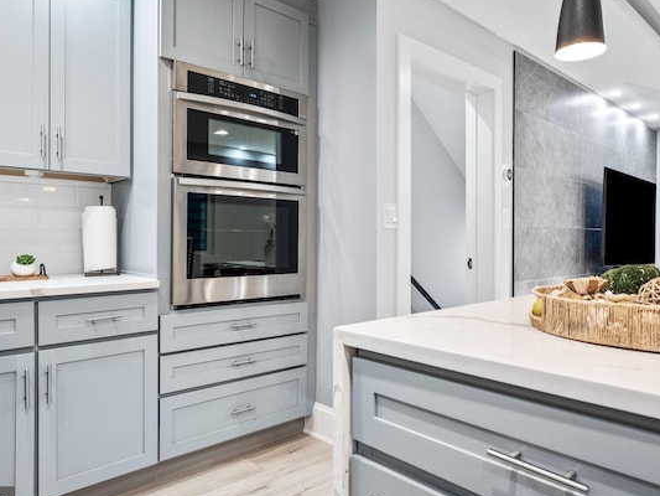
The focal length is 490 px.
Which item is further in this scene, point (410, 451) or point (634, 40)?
point (634, 40)

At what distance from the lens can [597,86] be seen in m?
4.36

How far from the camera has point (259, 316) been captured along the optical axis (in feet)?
8.11

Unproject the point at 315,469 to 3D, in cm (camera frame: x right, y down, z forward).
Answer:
(-7, 105, 230)

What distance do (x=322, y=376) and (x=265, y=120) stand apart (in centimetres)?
139

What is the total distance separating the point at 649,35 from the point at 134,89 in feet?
10.6

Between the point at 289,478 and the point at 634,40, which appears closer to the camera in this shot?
the point at 289,478

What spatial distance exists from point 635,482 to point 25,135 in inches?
93.0

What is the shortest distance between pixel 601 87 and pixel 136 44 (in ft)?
13.0

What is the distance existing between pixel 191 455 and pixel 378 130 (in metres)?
1.79

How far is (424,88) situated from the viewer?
4.15 meters

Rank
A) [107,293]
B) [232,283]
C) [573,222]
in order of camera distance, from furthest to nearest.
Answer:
[573,222]
[232,283]
[107,293]

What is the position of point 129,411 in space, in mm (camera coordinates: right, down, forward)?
(-849, 689, 2056)

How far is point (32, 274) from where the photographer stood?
229 centimetres

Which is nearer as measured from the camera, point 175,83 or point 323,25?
point 175,83

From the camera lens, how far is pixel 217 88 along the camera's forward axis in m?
2.32

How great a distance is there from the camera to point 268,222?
2508mm

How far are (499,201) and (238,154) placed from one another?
5.81 ft

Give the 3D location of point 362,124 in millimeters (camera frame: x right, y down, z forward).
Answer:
(162, -623, 2471)

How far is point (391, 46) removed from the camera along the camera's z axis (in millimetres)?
2483

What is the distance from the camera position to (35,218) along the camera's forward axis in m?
2.39

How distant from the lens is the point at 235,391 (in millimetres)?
2376

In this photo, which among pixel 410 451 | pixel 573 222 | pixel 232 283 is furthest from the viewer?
pixel 573 222
